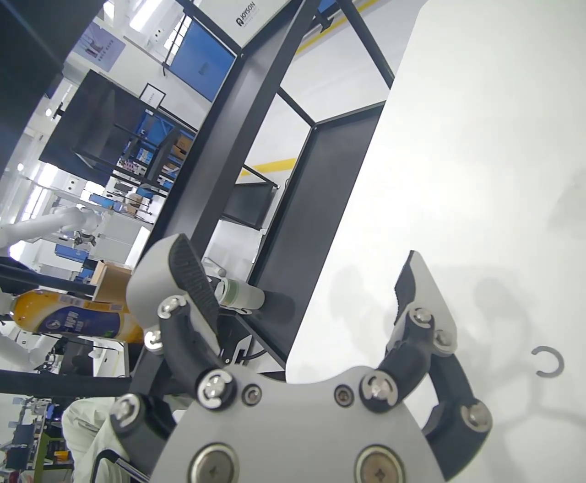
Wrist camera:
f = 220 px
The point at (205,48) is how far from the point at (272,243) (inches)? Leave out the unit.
121.8
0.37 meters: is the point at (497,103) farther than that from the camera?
No.
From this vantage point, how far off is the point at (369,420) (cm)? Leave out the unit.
5.2
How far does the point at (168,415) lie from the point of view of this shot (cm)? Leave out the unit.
7.1
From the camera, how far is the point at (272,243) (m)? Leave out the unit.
0.806
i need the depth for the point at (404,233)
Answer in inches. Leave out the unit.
8.5
